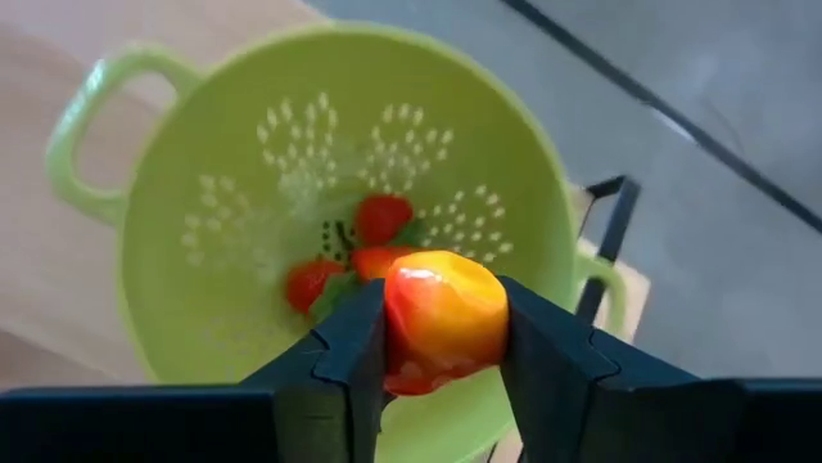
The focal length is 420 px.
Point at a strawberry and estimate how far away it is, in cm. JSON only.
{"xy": [383, 212], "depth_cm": 19.4}
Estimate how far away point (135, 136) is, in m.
0.184
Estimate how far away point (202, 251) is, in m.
0.153
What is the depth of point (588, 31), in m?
1.613
